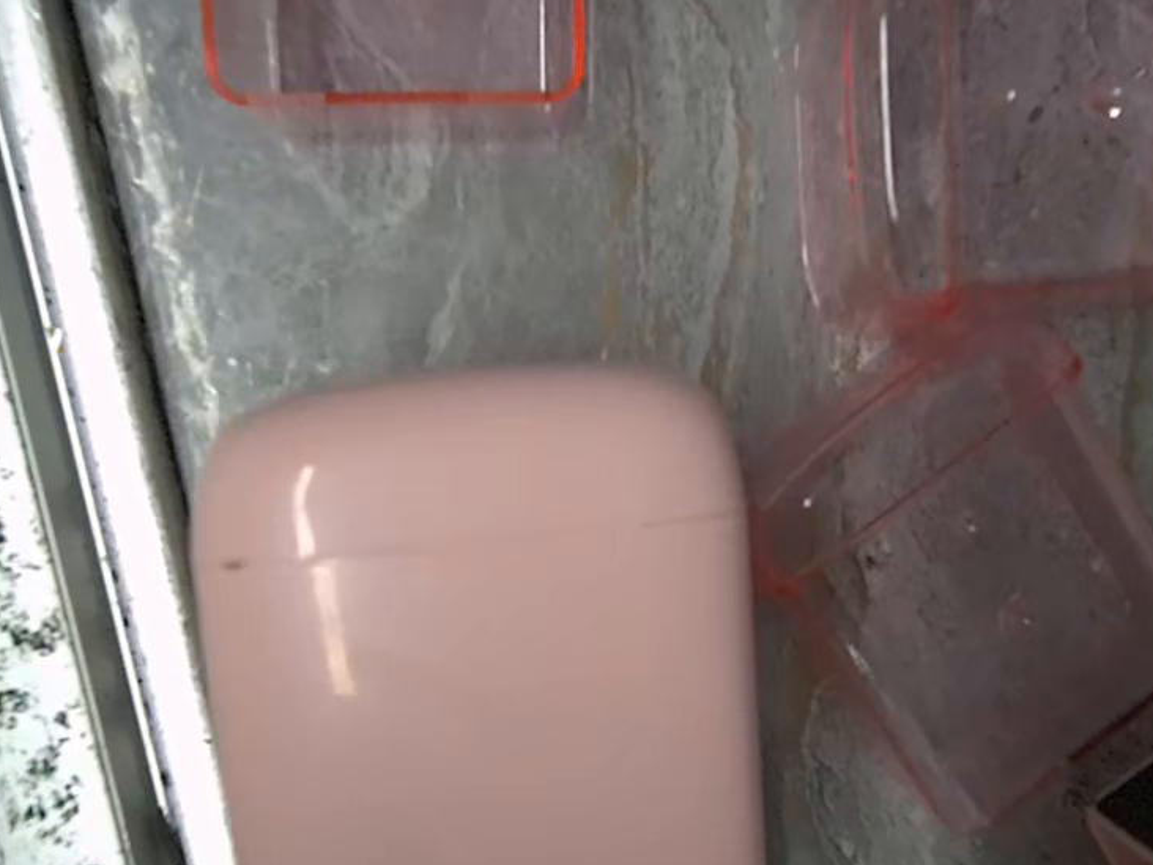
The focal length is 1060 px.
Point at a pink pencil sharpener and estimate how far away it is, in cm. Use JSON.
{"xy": [474, 591], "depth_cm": 10.5}
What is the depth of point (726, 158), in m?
0.172
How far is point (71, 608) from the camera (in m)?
0.172
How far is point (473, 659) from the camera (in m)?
0.106
